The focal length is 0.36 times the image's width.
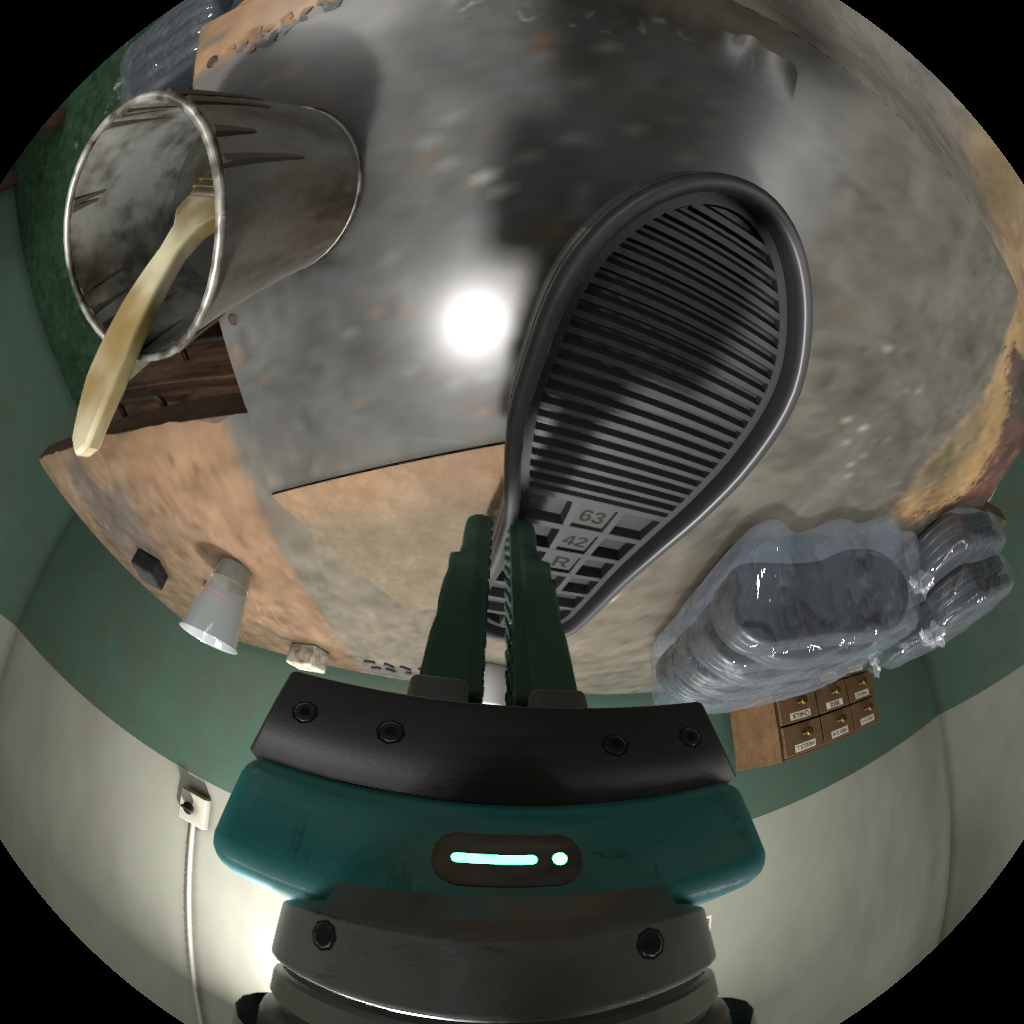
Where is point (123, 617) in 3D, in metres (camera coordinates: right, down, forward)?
(-1.166, 0.317, 0.617)

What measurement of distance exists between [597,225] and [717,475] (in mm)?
113

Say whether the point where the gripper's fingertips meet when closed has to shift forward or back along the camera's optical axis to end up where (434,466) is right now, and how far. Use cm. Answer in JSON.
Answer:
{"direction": "forward", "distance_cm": 5.9}

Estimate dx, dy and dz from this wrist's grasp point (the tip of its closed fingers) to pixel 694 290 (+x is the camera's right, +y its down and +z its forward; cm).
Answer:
(6.2, -7.8, -7.9)

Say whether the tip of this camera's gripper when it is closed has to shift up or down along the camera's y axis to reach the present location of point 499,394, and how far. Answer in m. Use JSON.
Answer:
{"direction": "up", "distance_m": 0.073}

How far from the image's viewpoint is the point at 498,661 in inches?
20.72

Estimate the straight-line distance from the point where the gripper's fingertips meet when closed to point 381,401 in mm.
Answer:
103

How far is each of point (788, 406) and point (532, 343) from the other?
0.096 meters

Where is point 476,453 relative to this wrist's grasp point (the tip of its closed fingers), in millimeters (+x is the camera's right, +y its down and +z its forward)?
(-15, -45, 50)

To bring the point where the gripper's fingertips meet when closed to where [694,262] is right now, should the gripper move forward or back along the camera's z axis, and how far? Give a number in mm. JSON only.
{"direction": "back", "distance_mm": 87}

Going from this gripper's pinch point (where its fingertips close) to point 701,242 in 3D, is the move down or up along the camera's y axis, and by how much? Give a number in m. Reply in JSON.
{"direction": "up", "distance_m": 0.089}

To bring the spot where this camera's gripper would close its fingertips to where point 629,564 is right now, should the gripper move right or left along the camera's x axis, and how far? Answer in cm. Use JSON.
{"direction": "right", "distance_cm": 6.9}

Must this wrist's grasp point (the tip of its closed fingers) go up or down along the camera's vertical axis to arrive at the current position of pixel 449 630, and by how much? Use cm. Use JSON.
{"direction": "down", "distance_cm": 2.0}

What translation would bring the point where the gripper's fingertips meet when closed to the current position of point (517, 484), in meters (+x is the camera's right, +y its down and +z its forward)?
(0.008, -0.020, -0.028)

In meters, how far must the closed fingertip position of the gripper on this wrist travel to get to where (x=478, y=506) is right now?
0.089

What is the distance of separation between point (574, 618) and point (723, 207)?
23.5 centimetres

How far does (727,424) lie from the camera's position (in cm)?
12.3

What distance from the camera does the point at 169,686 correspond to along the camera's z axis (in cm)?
55.5

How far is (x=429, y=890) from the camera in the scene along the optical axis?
0.026 m

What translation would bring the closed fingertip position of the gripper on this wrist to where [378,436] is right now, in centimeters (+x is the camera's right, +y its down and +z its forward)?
(-7.7, -5.7, 4.5)
